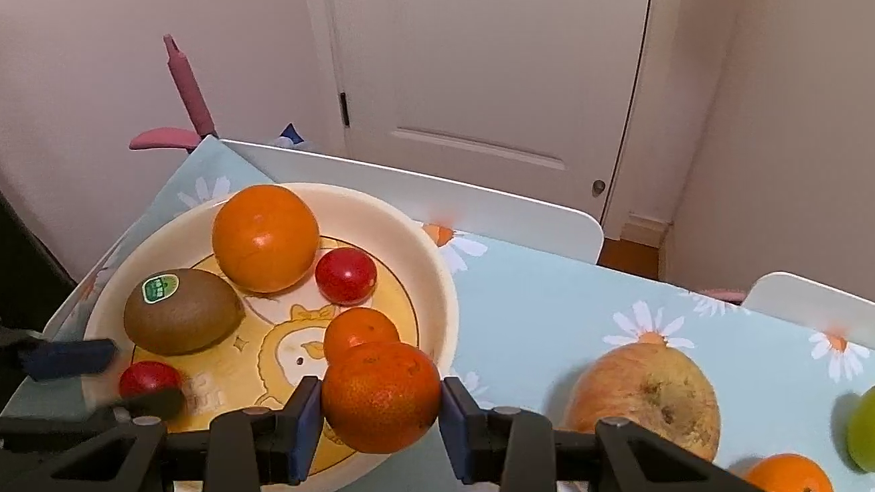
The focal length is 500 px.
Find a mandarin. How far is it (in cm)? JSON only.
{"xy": [380, 395], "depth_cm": 12.4}
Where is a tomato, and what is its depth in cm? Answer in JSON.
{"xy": [146, 377], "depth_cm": 20.7}
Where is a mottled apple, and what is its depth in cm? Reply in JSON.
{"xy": [648, 397], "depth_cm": 16.5}
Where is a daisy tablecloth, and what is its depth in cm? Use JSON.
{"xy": [544, 300], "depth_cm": 27.2}
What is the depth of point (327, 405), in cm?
13.0
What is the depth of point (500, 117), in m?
1.197
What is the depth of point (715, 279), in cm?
75.6
